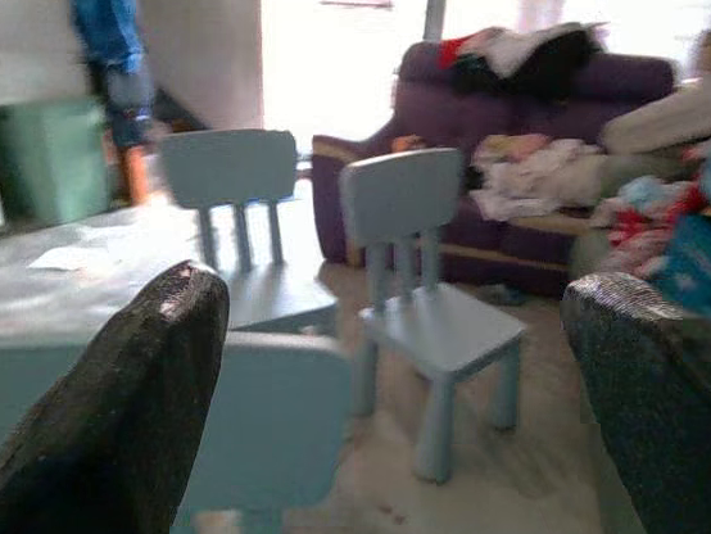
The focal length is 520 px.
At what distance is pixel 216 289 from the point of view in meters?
0.096

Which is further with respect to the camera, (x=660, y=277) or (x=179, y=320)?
(x=660, y=277)

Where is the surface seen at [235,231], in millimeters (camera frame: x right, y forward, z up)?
(-272, 1189, 81)

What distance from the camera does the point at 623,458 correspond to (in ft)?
0.283

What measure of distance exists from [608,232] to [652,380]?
1.191m

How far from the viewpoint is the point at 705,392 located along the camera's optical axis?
2.58 inches

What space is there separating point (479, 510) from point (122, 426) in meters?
1.026

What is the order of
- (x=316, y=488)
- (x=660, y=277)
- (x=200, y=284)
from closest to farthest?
(x=200, y=284), (x=316, y=488), (x=660, y=277)

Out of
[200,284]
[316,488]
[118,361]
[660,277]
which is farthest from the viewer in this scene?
[660,277]

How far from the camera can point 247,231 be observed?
1.210 metres

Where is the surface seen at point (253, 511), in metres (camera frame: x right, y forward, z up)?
(-0.092, 0.480, -0.221)

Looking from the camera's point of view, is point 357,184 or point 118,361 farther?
point 357,184

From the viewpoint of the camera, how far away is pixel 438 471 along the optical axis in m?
1.011

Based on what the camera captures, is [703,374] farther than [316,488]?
No

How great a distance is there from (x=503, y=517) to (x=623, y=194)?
69.5cm

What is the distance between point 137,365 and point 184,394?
13 mm

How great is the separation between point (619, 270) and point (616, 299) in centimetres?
99.1

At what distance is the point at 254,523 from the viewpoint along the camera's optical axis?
0.492m

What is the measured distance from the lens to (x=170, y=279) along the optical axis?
0.301 feet

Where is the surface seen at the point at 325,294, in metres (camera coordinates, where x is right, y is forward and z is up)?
(-0.066, 1.145, -0.059)

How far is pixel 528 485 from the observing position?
1014 millimetres

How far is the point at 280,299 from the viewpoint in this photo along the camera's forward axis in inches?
43.90

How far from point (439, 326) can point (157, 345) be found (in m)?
1.012
